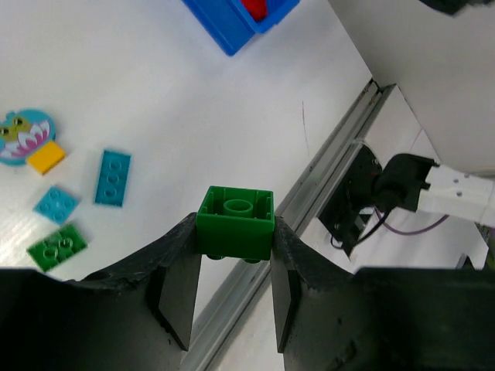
Which side of the image centre is crowded by the yellow block at (50, 154), left or right?
left

Suppose the green lego brick at (234, 218) stays put and the yellow block at (50, 154) gets nudged away from it. Seen from the camera, does the yellow block at (50, 154) slide left or right?
left

Subtracting the camera distance of the green lego brick at (234, 218) from that of the yellow block at (50, 154), is the result negative or positive?
positive

